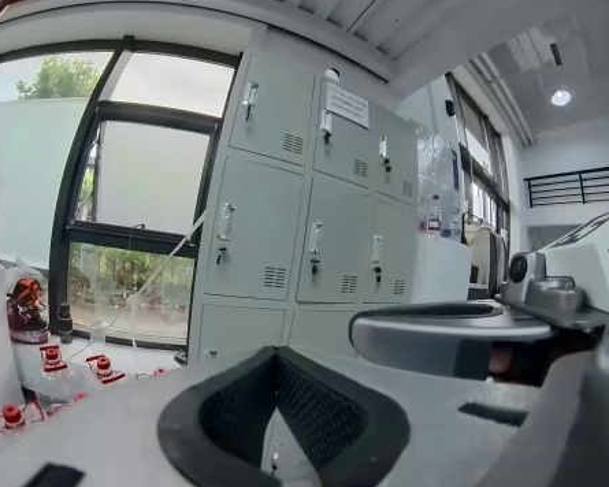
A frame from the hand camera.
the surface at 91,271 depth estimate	0.93 meters
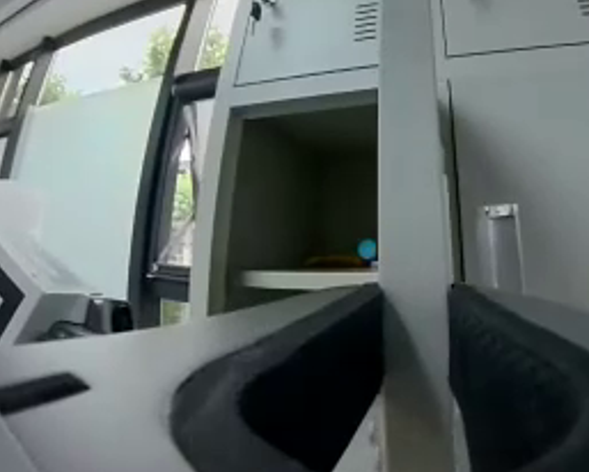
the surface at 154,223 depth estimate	1.54 meters
